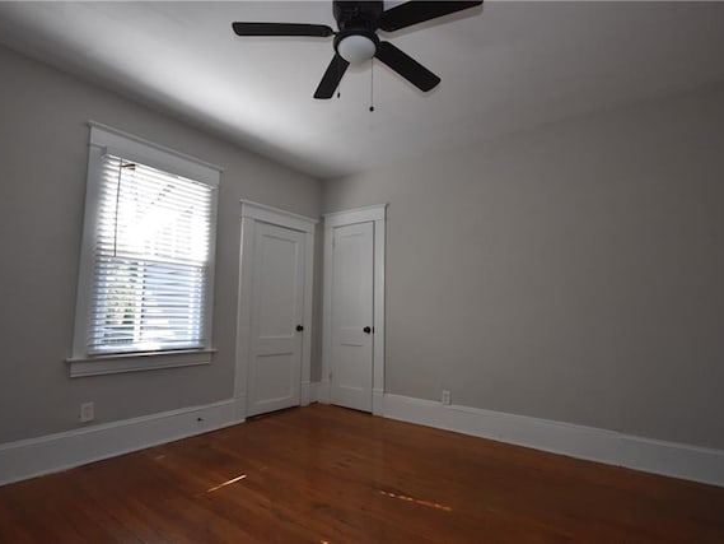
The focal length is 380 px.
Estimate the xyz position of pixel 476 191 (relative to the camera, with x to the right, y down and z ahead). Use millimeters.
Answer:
(1149, -807, 3833)

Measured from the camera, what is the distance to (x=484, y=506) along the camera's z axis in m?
2.30

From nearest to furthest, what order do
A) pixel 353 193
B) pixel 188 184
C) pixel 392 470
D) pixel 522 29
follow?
pixel 522 29 → pixel 392 470 → pixel 188 184 → pixel 353 193

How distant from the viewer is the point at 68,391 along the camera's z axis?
8.65ft

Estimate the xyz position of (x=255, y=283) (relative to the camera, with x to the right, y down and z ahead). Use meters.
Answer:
(-1.17, 0.12, 4.07)

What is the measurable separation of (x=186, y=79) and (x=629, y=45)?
305 cm

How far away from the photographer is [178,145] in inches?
135

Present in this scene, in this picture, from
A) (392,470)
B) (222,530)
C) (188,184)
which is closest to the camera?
(222,530)

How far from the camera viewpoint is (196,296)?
3.49 meters

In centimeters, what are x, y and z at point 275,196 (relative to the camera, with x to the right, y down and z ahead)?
(-101, -88, 437)

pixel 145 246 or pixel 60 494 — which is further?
pixel 145 246

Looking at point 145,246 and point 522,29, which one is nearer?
point 522,29

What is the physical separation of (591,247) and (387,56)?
92.6 inches

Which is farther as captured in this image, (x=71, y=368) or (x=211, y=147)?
(x=211, y=147)

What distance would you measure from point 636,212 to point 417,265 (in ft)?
6.39

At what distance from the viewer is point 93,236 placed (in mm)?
2792

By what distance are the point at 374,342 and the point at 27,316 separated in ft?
10.1

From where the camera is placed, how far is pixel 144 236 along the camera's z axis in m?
3.08

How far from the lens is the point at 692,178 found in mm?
2897

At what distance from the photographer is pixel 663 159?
9.86ft

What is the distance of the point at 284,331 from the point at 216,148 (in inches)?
83.0

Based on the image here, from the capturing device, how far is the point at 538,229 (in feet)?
11.4

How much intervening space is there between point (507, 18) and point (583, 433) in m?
3.06
